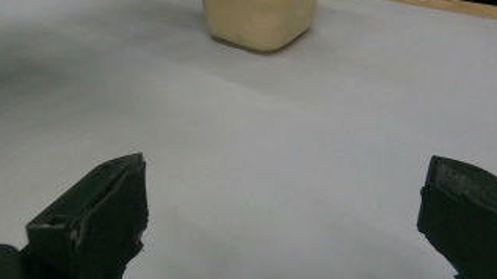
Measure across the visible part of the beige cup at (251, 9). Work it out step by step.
Real size ≈ 9.5 cm
Edge pixels: (204, 9), (314, 9)
Apparent size = 314 − 204 = 110 px
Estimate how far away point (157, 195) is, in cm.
18.5
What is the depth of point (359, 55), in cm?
28.6
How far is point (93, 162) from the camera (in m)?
0.205
